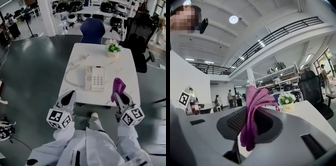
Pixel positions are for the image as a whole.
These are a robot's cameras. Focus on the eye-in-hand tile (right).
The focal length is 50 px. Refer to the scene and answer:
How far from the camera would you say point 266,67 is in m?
3.538

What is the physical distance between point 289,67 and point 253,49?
95.93 inches

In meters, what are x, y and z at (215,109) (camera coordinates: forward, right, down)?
(2.638, -2.619, 1.890)

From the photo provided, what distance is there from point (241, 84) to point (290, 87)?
4571mm

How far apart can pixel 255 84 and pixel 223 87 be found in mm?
3667

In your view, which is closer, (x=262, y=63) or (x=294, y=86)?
(x=294, y=86)

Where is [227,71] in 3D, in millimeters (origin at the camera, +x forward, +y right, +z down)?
(4592, -2650, -1221)

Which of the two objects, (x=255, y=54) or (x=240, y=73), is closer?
(x=255, y=54)

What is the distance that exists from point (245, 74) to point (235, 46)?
107.55 inches

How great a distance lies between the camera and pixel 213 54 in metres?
4.260

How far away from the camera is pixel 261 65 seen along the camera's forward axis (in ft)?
10.325

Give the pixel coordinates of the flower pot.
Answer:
(288, 108)

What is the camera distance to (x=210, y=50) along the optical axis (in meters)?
3.626

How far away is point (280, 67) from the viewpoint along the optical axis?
1721mm

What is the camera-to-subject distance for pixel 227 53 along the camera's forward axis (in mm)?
4648

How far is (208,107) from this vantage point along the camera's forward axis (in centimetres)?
16.3

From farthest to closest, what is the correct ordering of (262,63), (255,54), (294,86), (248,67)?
(262,63), (248,67), (255,54), (294,86)

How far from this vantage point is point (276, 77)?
1.886 meters
